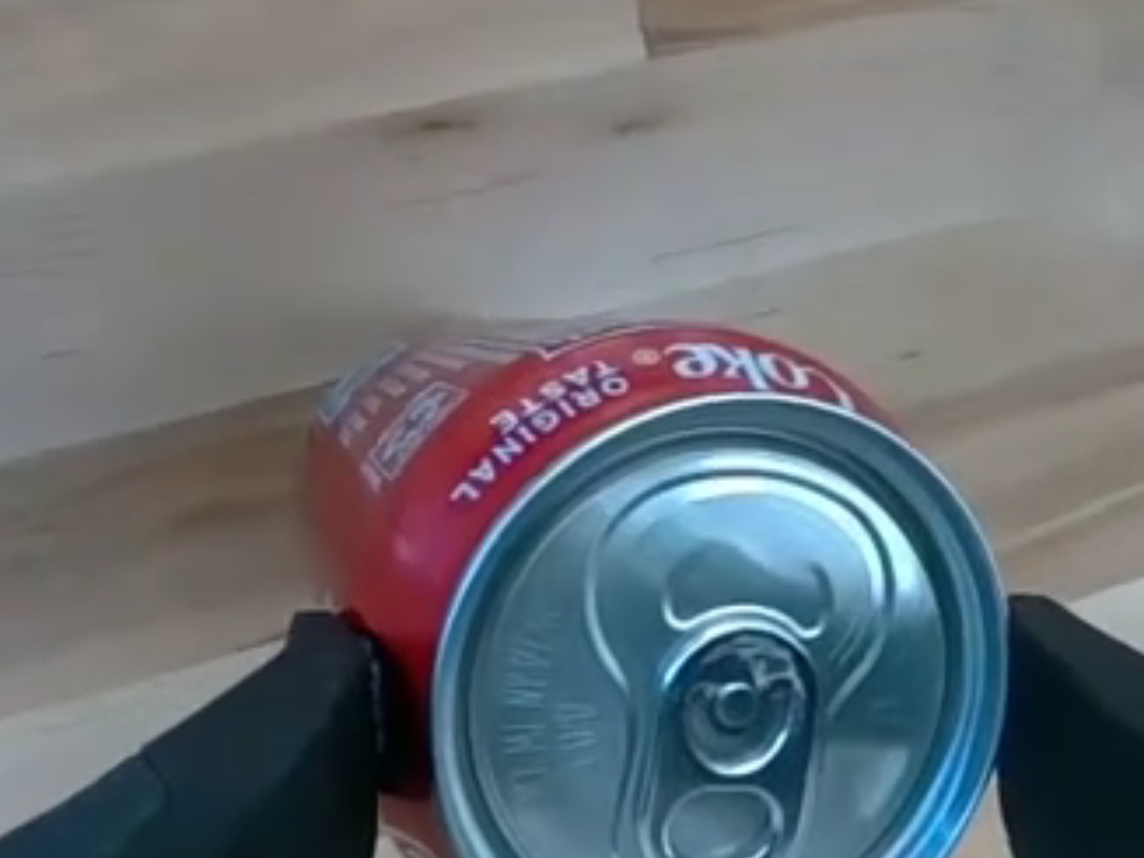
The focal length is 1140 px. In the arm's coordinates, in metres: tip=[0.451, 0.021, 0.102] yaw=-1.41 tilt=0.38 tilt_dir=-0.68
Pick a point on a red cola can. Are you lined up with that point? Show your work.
Red cola can: at (648, 674)
Going straight down, the gripper lands at: (657, 669)
Gap right in the image ≈ -0.005 m
Gap up in the image ≈ 0.003 m
Image right, in the arm's axes = (cos(yaw), sin(yaw)) = (cos(-1.41), sin(-1.41)) = (0.160, -0.987)
Image up, in the arm's axes = (-sin(yaw), cos(yaw)) = (0.987, 0.160)
Move = gap right · image right + gap up · image up = -0.005 · (0.160, -0.987) + 0.003 · (0.987, 0.160) = (0.002, 0.005) m
Goal = tip + move = (0.451, 0.021) + (0.002, 0.005) = (0.453, 0.026) m
Length of the move = √(0.002² + 0.005²) = 0.005 m
Lined up (within 0.02 m)? 0.005 < 0.02, so yes
